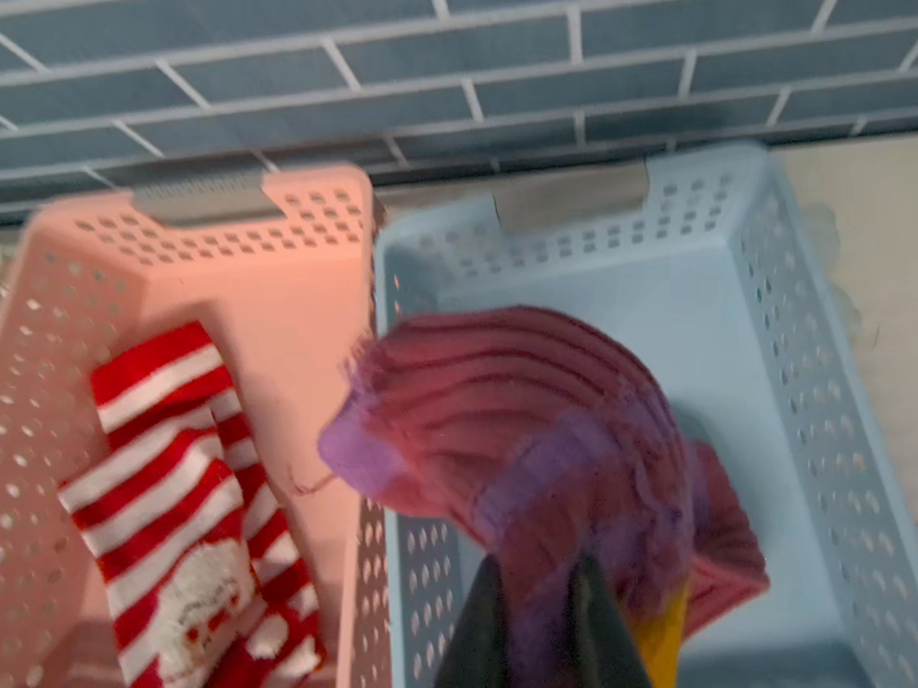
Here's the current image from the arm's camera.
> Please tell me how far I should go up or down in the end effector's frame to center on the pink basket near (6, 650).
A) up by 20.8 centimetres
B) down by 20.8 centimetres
B
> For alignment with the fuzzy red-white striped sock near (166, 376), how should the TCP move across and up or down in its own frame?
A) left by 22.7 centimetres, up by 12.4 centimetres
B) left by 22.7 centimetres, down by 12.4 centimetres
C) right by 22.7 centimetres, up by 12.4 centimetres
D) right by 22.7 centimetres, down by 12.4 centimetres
B
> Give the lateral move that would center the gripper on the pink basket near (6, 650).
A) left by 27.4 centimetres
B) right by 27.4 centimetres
A
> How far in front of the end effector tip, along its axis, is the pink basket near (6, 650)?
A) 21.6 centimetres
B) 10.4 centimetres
B
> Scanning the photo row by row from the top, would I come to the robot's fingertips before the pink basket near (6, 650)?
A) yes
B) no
A
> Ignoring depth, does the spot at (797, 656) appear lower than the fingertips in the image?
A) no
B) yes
B
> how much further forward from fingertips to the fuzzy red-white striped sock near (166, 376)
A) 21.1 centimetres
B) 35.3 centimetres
A
